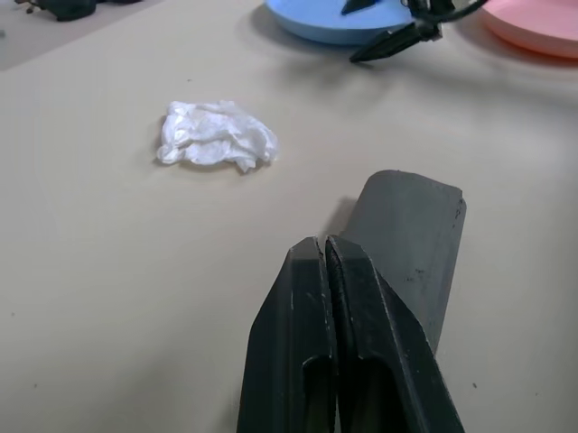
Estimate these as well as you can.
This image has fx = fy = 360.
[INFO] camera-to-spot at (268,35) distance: 0.39 m.
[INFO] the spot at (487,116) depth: 0.28 m.
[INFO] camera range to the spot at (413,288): 0.16 m.
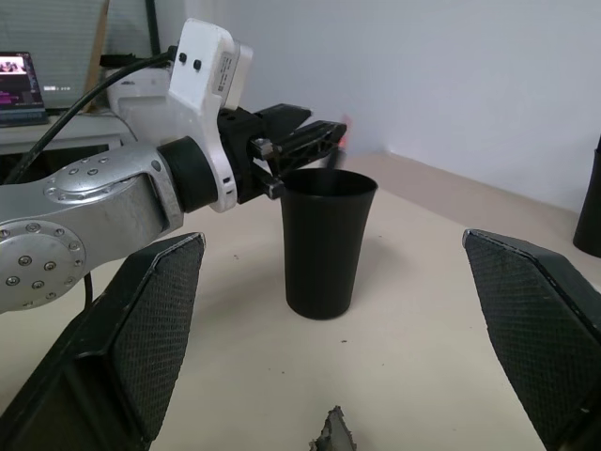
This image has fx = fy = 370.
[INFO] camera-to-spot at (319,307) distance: 0.31 m.
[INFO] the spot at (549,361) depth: 0.07 m.
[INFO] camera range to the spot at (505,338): 0.08 m.
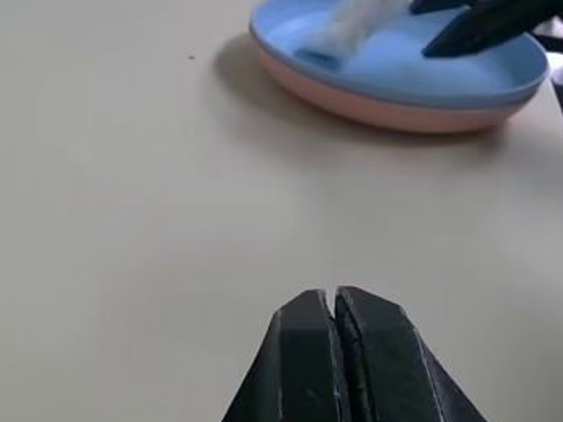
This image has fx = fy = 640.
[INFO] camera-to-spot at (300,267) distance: 0.26 m.
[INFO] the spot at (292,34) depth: 0.44 m.
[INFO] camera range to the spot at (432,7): 0.42 m.
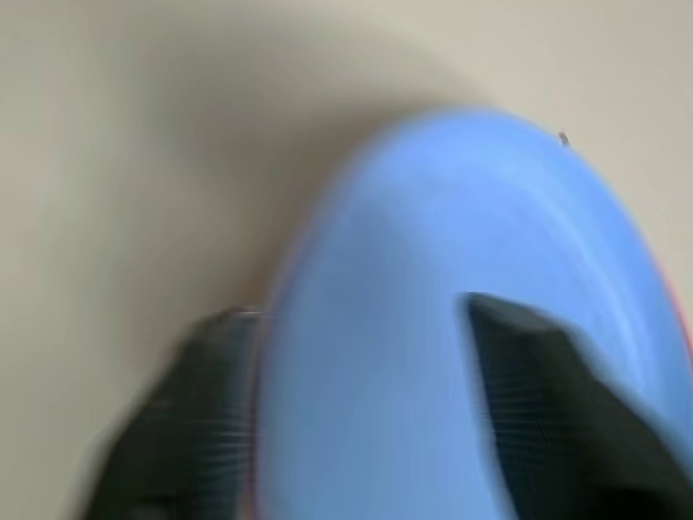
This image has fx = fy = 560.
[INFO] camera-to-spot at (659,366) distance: 0.24 m.
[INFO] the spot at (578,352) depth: 0.08 m.
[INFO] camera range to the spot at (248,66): 0.18 m.
